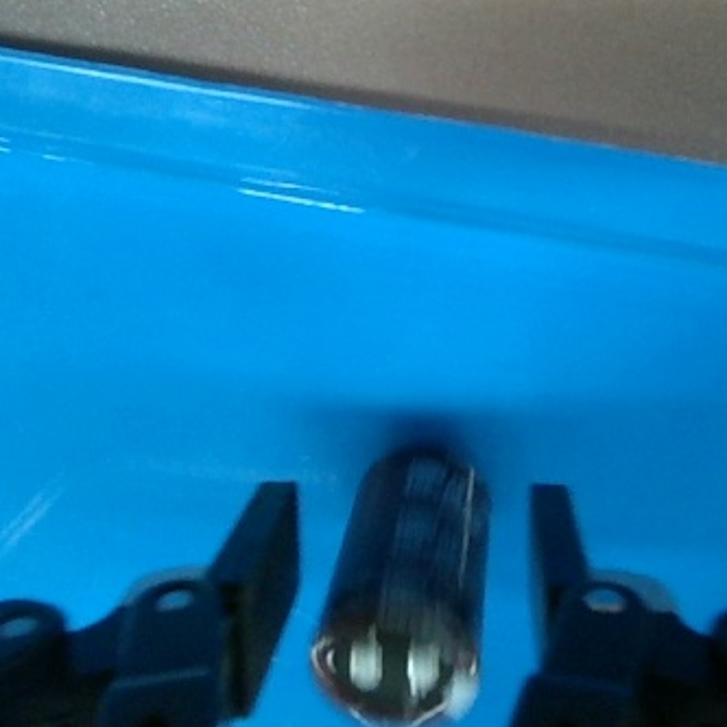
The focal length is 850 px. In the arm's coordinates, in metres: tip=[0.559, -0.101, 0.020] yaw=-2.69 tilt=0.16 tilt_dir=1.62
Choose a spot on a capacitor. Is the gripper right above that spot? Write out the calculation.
Capacitor: pixel (407, 588)
Where the gripper would land: (410, 560)
Error right in the picture ≈ 0.002 m
Error up in the picture ≈ 0.004 m
Picture right, in the arm's axes = (cos(yaw), sin(yaw)) = (cos(-2.69), sin(-2.69)) = (-0.900, -0.436)
Picture up, in the arm's axes = (-sin(yaw), cos(yaw)) = (0.436, -0.900)
Move = error right · picture right + error up · picture up = 0.002 · (-0.900, -0.436) + 0.004 · (0.436, -0.900) = (0.000, -0.004) m
New position = tip + move = (0.559, -0.101) + (0.000, -0.004) = (0.559, -0.105) m
Length of the move = √(0.000² + (-0.004)²) = 0.004 m
Lined up (within 0.02 m)? 0.004 < 0.02, so yes
